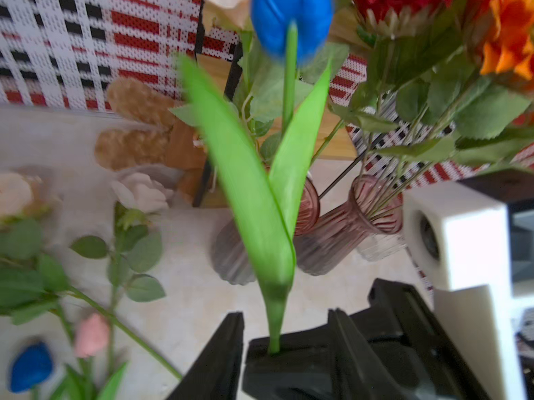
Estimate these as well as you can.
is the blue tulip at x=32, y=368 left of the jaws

Yes.

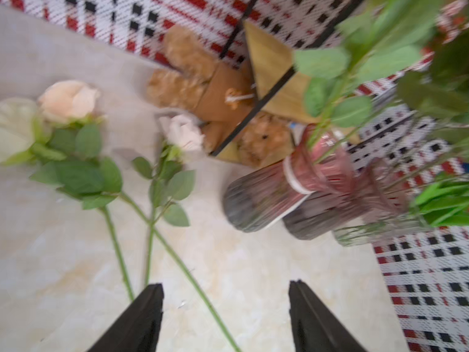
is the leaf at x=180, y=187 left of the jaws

Yes.

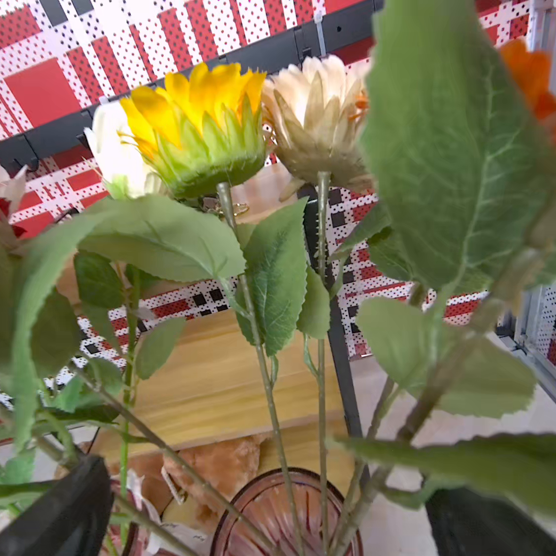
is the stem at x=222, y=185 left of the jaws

Yes.

